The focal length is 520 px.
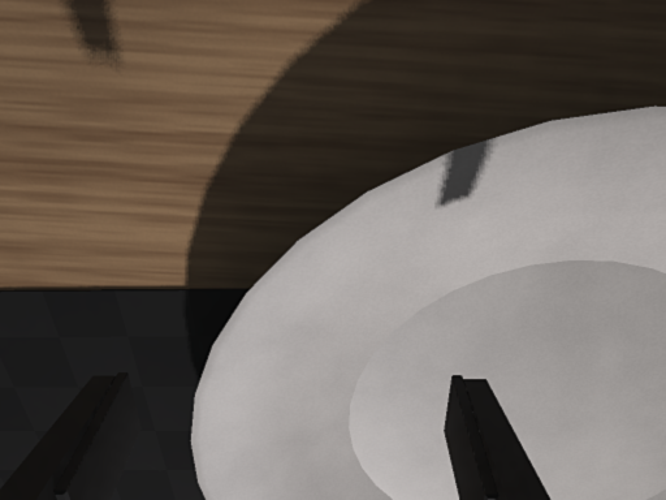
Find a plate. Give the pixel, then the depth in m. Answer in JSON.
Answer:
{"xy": [471, 297], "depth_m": 0.157}

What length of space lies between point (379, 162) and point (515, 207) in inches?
1.47

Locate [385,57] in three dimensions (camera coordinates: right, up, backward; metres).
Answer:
(0.013, 0.047, -0.127)

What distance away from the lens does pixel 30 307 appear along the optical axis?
6.59 inches

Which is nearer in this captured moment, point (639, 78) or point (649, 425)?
point (639, 78)

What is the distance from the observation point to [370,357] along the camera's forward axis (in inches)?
6.71

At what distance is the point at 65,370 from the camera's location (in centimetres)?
18.1

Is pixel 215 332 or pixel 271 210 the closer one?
pixel 271 210

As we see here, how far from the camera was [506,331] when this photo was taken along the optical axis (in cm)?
16.4

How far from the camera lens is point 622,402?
0.179 m

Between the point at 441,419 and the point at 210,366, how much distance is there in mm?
88

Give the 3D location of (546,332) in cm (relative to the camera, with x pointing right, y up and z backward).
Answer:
(6.7, -2.6, -16.4)

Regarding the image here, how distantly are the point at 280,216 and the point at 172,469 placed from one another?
0.124 metres

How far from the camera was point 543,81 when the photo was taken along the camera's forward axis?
0.129m

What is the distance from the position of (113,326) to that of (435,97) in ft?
0.403

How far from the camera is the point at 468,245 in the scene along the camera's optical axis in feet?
0.465

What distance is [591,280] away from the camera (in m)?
0.154

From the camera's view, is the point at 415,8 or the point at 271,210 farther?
the point at 271,210
